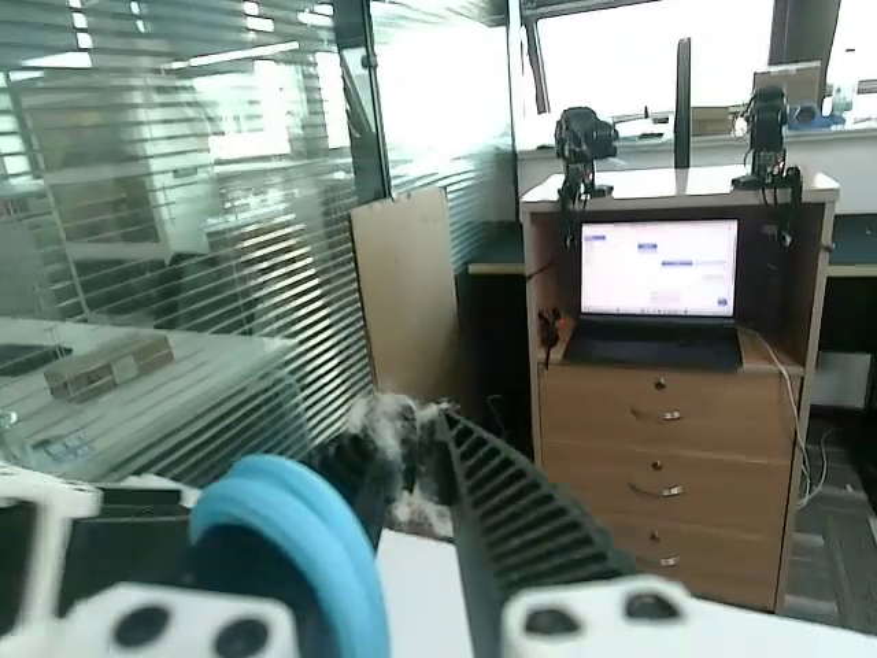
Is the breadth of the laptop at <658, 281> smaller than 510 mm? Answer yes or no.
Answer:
Yes.
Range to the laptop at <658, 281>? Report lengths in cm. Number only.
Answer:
139.4
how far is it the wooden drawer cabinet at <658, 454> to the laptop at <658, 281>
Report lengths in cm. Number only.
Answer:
38.3
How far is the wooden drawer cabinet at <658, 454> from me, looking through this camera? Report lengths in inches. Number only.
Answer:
51.4
